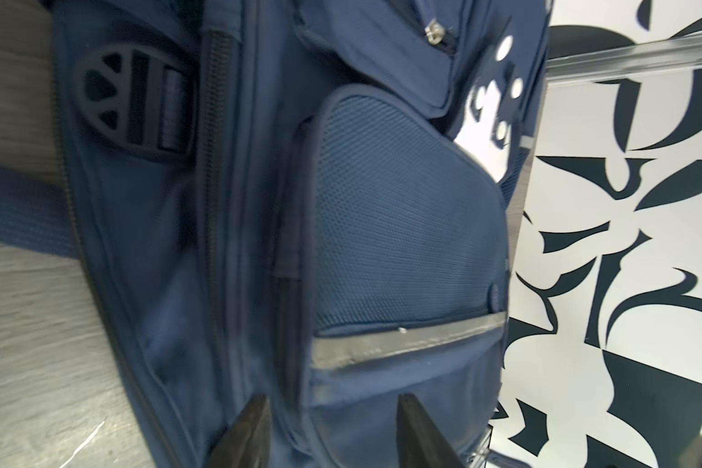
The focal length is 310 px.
What vertical correction in the tool frame aligns the tool tip with the backpack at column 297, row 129 in cm? -> 7.2cm up
Need the vertical delta between the gripper's pointing axis and the zip at column 79, row 239 in tool coordinates. Use cm. -> 4.1cm up
what sideways move puts the gripper in line with the zip at column 79, row 239 in cm? -> 8.7cm to the left
The blue fabric at column 15, row 205 right of the gripper? -> no
